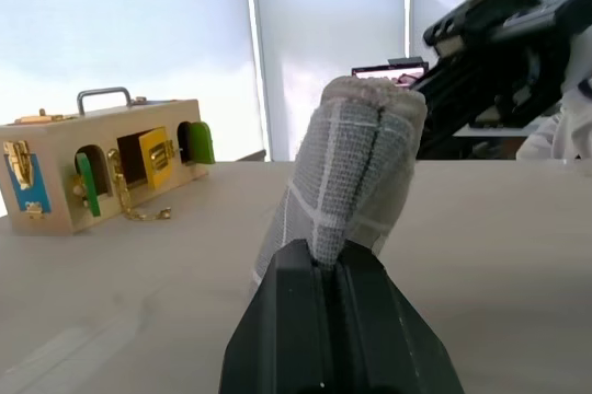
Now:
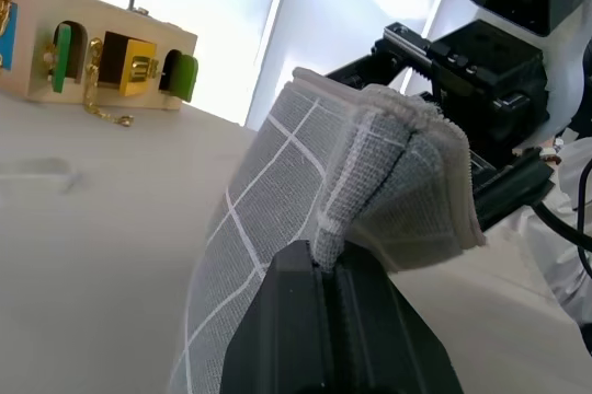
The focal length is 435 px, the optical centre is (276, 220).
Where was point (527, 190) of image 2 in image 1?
moved
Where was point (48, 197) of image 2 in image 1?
[126, 331]
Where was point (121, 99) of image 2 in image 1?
[153, 190]
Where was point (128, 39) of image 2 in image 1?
[138, 136]
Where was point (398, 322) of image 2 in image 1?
on the gripper
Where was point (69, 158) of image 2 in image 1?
[130, 277]
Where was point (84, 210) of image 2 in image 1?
[162, 331]
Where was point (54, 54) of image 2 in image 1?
[81, 183]
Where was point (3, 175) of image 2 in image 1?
[80, 324]
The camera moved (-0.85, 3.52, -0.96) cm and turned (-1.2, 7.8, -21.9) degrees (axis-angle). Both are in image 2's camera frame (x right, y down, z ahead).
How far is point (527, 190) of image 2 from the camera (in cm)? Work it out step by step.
Same point in image 1: it moved, so can't triangulate
Depth ≈ 14.7 cm
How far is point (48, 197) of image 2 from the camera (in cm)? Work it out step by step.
Same point in image 1: (126, 331)
Lens distortion: small
With the camera's turn undone = (126, 331) rotated by (1.2, -7.8, 21.9) degrees = (26, 249)
Parallax in y = 249 - 197 = 52 px
Pixels from centre = 249 - 220 = 29 px
Depth = (focal length · move down - pixels from centre · move ahead) / parallax = (435 · 3.52 - 29 · (-0.96)) / 52 = (1531.2 - (-27.84)) / 52 = 1559.04 / 52 = 30.0 cm
